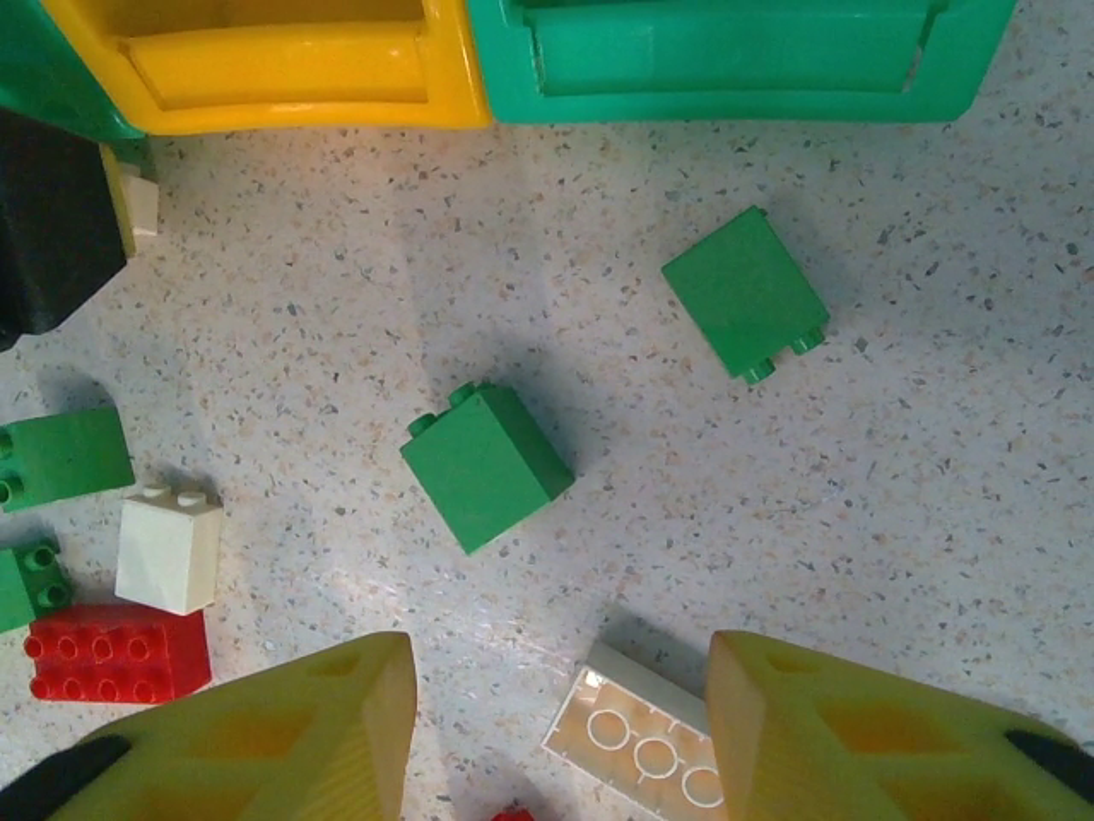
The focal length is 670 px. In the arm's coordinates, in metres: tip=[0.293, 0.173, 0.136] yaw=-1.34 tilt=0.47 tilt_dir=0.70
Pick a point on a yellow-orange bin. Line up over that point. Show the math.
Yellow-orange bin: at (188, 67)
Going straight down, the gripper lands at: (645, 507)
Offset right in the picture ≈ -0.126 m
Offset up in the picture ≈ 0.133 m
Picture right, in the arm's axes = (cos(yaw), sin(yaw)) = (cos(-1.34), sin(-1.34)) = (0.229, -0.973)
Picture up, in the arm's axes = (-sin(yaw), cos(yaw)) = (0.973, 0.229)
Move = offset right · picture right + offset up · picture up = -0.126 · (0.229, -0.973) + 0.133 · (0.973, 0.229) = (0.101, 0.153) m
Goal = tip + move = (0.293, 0.173) + (0.101, 0.153) = (0.394, 0.326) m
Length of the move = √(0.101² + 0.153²) = 0.183 m
Lined up before the move (within 0.02 m)? 0.183 ≥ 0.02, so no
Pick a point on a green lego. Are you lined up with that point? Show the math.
Green lego: at (739, 283)
Going straight down, the gripper lands at: (645, 507)
Offset right in the picture ≈ 0.028 m
Offset up in the picture ≈ 0.068 m
Picture right, in the arm's axes = (cos(yaw), sin(yaw)) = (cos(-1.34), sin(-1.34)) = (0.229, -0.973)
Picture up, in the arm's axes = (-sin(yaw), cos(yaw)) = (0.973, 0.229)
Move = offset right · picture right + offset up · picture up = 0.028 · (0.229, -0.973) + 0.068 · (0.973, 0.229) = (0.073, -0.012) m
Goal = tip + move = (0.293, 0.173) + (0.073, -0.012) = (0.366, 0.161) m
Length of the move = √(0.073² + (-0.012)²) = 0.074 m
Lined up (within 0.02 m)? 0.074 ≥ 0.02, so no
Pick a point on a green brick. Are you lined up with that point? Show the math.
Green brick: at (70, 454)
Going straight down, the gripper lands at: (645, 507)
Offset right in the picture ≈ -0.210 m
Offset up in the picture ≈ 0.017 m
Picture right, in the arm's axes = (cos(yaw), sin(yaw)) = (cos(-1.34), sin(-1.34)) = (0.229, -0.973)
Picture up, in the arm's axes = (-sin(yaw), cos(yaw)) = (0.973, 0.229)
Move = offset right · picture right + offset up · picture up = -0.210 · (0.229, -0.973) + 0.017 · (0.973, 0.229) = (-0.032, 0.208) m
Goal = tip + move = (0.293, 0.173) + (-0.032, 0.208) = (0.261, 0.381) m
Length of the move = √((-0.032)² + 0.208²) = 0.210 m
Lined up (within 0.02 m)? 0.210 ≥ 0.02, so no
